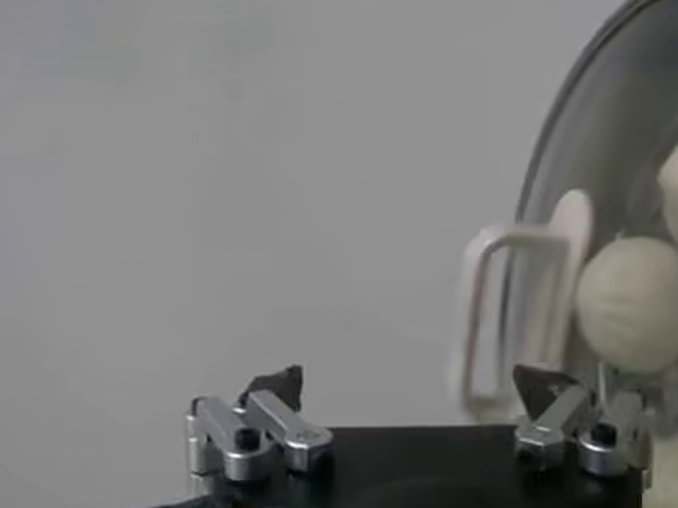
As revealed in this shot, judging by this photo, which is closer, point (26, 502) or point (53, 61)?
point (53, 61)

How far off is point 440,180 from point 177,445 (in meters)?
0.39

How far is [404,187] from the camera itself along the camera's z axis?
1.810 feet

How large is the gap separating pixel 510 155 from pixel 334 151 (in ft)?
0.60

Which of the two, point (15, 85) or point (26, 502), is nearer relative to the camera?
point (15, 85)

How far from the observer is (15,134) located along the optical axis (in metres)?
0.56

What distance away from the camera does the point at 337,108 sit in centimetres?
54.5

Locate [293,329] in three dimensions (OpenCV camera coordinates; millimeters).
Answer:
(-47, 78, 569)

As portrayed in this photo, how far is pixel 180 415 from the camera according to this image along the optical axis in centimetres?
58.1

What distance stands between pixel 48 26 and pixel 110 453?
17.27 inches

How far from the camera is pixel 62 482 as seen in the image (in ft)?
1.95

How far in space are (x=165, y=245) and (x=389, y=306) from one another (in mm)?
238

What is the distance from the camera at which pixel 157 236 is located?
56.3cm

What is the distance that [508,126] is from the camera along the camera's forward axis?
54.2 centimetres

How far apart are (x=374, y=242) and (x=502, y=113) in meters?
0.19

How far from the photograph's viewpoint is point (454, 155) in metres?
0.55

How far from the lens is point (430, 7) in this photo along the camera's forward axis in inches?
20.98

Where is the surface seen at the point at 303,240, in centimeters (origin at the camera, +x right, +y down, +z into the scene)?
(-3.6, -1.4, 56.0)

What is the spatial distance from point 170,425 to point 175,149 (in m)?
0.29

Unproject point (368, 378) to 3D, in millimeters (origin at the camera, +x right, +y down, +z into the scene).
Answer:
(32, 131, 572)

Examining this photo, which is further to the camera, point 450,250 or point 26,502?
point 26,502
